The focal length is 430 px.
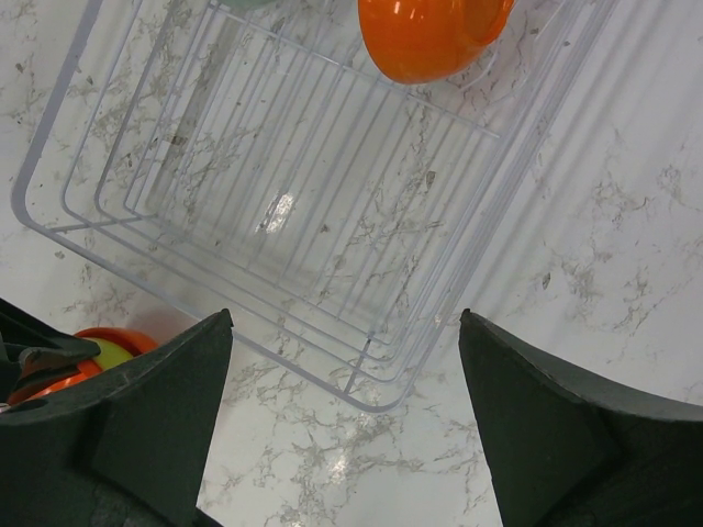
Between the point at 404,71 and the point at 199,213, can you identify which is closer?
the point at 404,71

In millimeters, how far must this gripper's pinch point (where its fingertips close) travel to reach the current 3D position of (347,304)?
235

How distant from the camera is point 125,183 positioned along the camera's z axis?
0.411 m

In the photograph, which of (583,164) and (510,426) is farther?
(583,164)

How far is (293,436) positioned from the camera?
0.398 meters

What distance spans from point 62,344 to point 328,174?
240mm

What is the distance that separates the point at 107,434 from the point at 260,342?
0.330 metres

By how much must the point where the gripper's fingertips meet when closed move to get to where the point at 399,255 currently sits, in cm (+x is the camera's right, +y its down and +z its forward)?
(4.5, -2.9, 22.4)

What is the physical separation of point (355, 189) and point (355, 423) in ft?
0.688

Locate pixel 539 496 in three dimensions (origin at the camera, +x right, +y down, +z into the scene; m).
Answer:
(0.040, 0.049, 0.089)

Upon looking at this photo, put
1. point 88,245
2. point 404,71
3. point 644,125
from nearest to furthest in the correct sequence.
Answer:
point 404,71 → point 644,125 → point 88,245

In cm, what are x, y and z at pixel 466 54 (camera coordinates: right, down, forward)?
(7.7, -13.8, 28.1)

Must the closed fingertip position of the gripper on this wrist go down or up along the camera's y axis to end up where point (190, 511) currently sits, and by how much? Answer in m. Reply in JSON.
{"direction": "down", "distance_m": 0.044}

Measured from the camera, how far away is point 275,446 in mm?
401

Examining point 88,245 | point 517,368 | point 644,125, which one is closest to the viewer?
point 517,368

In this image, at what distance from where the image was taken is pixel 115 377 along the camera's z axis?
0.300 feet

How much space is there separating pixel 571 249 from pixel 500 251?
57mm

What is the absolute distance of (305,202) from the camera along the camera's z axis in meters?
0.384

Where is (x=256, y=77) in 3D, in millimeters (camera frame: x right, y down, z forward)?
(-84, -169, 386)

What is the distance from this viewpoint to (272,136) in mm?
386

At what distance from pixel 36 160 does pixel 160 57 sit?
16.4cm

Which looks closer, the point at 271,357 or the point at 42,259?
the point at 271,357

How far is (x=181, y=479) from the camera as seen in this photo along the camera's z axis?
10.5cm

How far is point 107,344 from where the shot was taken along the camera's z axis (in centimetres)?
34.4

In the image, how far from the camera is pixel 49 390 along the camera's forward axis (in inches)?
11.03

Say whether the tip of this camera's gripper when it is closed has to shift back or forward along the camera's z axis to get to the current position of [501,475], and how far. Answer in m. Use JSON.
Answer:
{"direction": "back", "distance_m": 0.038}

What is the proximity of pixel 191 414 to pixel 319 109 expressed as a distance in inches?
12.59
